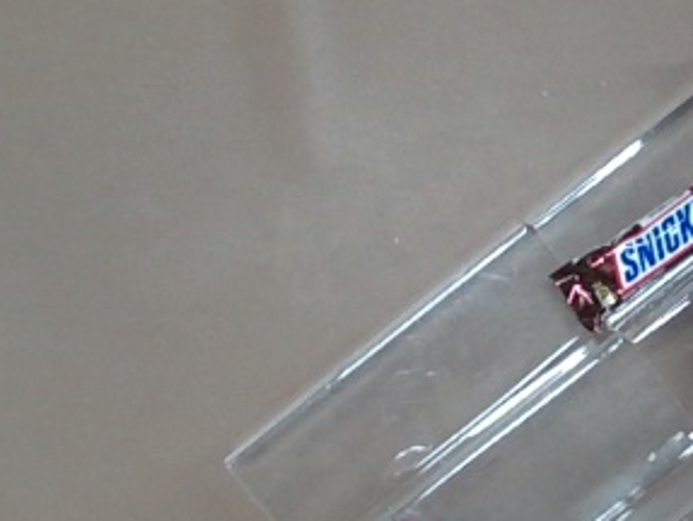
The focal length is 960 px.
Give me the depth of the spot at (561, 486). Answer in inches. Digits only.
22.1
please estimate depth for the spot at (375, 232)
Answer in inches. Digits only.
23.1
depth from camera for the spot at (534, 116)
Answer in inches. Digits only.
22.6
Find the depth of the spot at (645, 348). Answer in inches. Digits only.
22.0
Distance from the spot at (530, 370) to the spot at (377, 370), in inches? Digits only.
3.6
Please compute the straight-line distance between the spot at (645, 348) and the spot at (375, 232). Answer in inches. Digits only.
7.0
